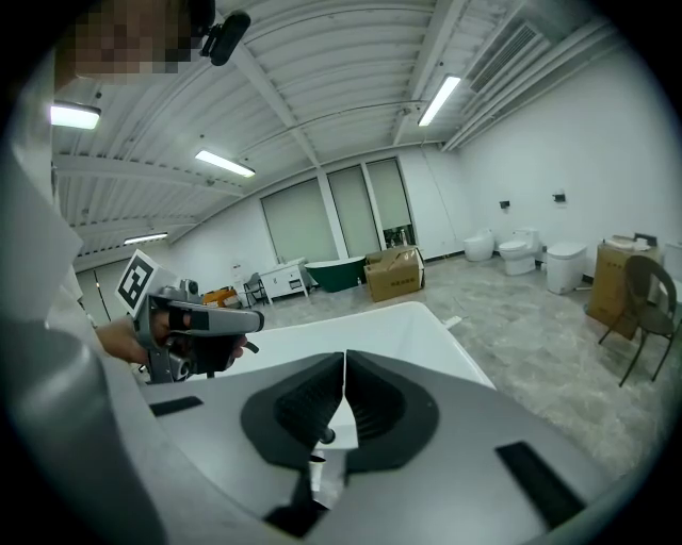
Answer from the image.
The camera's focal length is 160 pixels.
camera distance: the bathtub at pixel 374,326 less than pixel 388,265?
yes
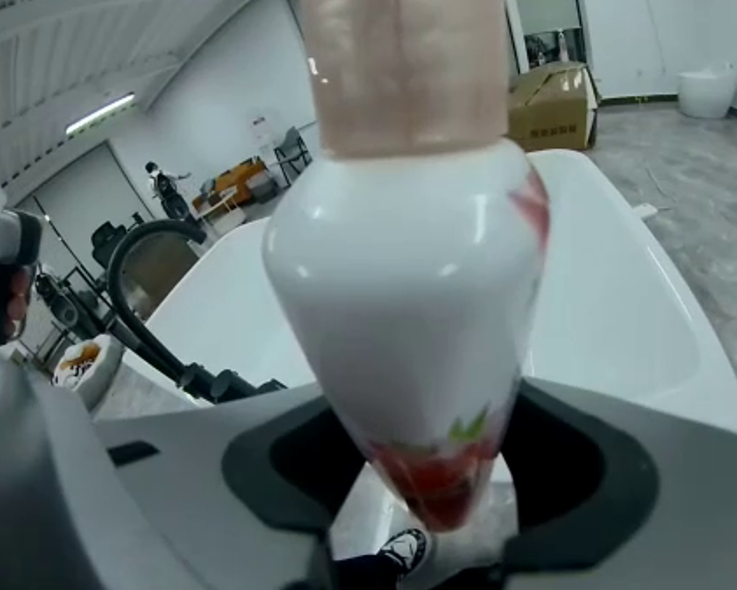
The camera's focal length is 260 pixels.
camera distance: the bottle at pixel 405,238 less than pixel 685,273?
yes
